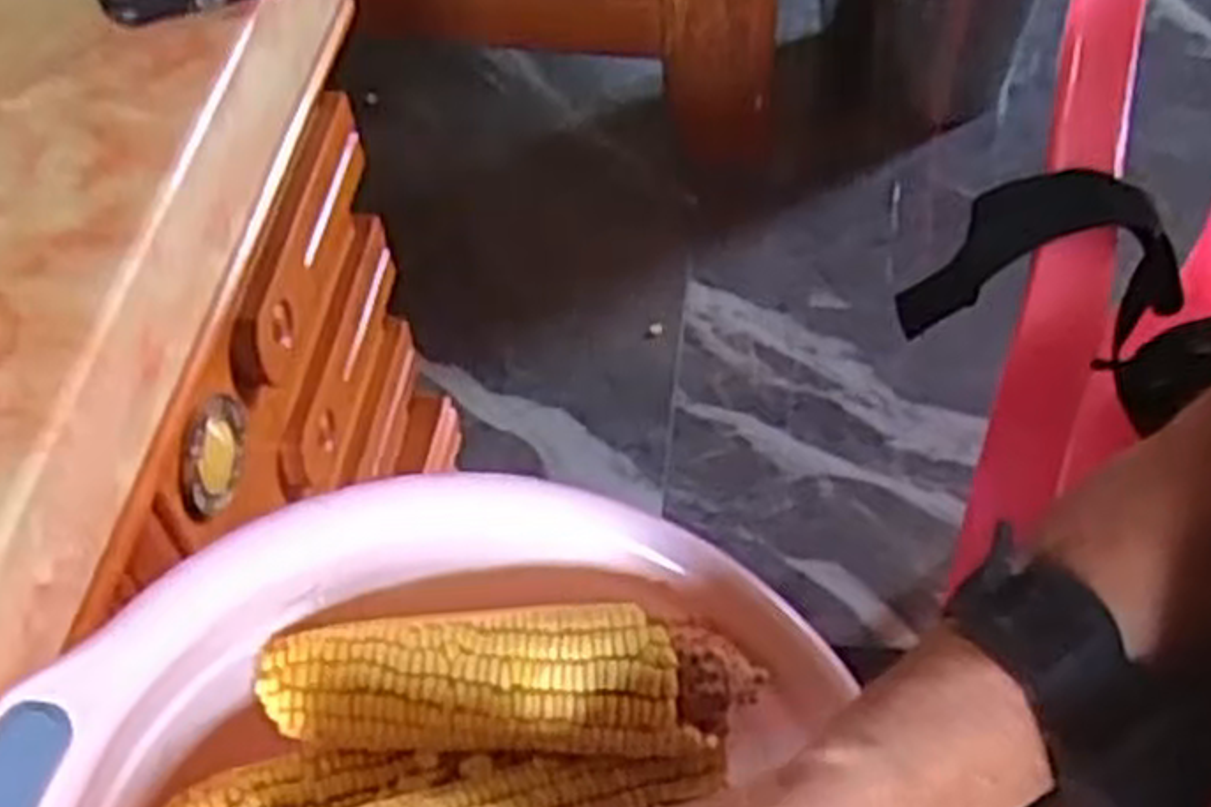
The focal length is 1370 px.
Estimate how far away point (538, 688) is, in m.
0.445
